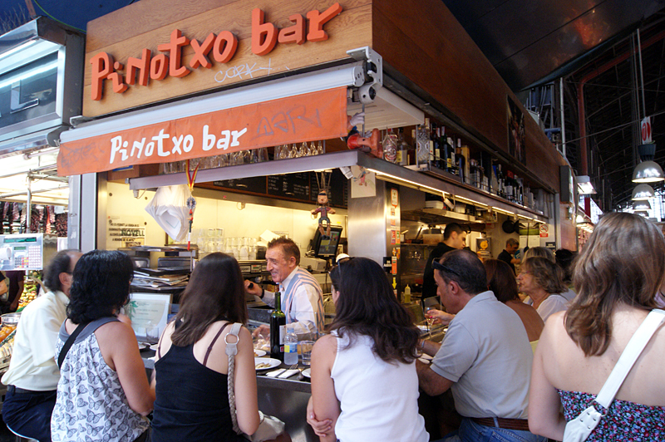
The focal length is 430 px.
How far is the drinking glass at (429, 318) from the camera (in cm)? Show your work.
Edges: (428, 307), (430, 332)
Actual size ≈ 20.6 cm
Size in pixels = √((430 − 428)² + (332 − 307)²) = 25 px
Distance = focal length × actual size ÷ size in pixels = 430 × 20.6 ÷ 25 = 354.3 cm
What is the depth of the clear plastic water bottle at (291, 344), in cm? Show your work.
Edges: (291, 327), (290, 365)
Actual size ≈ 23.0 cm
Size in pixels = √((291 − 290)² + (365 − 327)²) = 38 px
Distance = focal length × actual size ÷ size in pixels = 430 × 23.0 ÷ 38 = 260.3 cm
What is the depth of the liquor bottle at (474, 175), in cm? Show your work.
Edges: (475, 159), (475, 186)
Actual size ≈ 29.6 cm
Size in pixels = 186 − 159 = 27 px
Distance = focal length × actual size ÷ size in pixels = 430 × 29.6 ÷ 27 = 471.4 cm
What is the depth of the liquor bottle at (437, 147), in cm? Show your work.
Edges: (437, 127), (437, 167)
Actual size ≈ 34.5 cm
Size in pixels = 167 − 127 = 40 px
Distance = focal length × actual size ÷ size in pixels = 430 × 34.5 ÷ 40 = 370.9 cm
